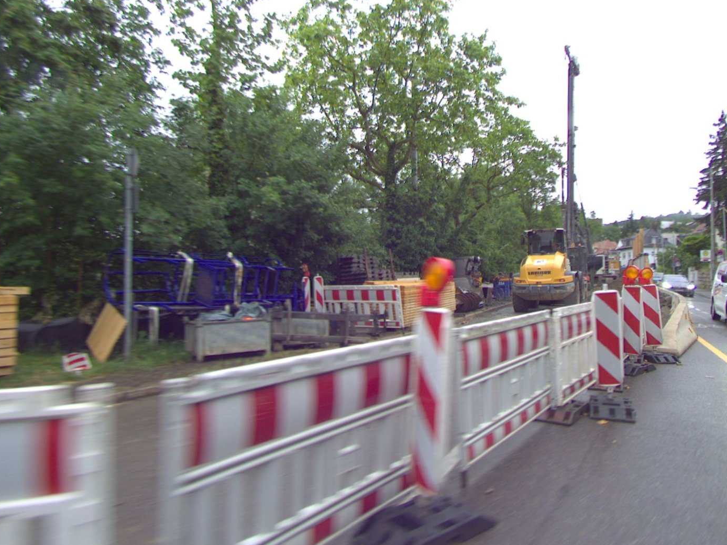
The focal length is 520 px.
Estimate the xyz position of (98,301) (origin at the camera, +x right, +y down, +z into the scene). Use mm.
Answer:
(-4646, 483, 9187)

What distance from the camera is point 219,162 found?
1257cm

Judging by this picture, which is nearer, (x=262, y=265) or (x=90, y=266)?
(x=90, y=266)

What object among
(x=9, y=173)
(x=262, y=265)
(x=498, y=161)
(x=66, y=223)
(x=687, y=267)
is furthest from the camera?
(x=687, y=267)

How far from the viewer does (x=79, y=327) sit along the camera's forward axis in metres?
8.77

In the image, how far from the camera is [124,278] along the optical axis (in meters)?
9.51

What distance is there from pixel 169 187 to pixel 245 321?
9.33 ft

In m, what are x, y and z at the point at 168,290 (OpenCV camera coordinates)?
(-3.51, 0.30, 9.43)

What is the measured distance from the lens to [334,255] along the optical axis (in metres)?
14.0

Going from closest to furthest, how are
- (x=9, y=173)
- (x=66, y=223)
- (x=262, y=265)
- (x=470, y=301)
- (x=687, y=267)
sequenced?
(x=9, y=173) < (x=66, y=223) < (x=262, y=265) < (x=470, y=301) < (x=687, y=267)

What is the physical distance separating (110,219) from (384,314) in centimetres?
566

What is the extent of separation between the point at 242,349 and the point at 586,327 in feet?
17.1

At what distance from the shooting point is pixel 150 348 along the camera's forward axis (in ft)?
27.3

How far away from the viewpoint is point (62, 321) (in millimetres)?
8606

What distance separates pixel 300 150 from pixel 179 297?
4112 millimetres

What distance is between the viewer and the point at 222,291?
951cm

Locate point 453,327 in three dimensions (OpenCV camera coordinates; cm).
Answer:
(244, 143, 1409)

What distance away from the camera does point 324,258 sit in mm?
13032

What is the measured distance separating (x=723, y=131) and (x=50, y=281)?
64.4m

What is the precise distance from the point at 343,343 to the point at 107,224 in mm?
4377

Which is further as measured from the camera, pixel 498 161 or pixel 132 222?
pixel 498 161

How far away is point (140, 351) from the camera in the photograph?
8.10 meters

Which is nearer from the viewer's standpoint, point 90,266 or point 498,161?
point 90,266
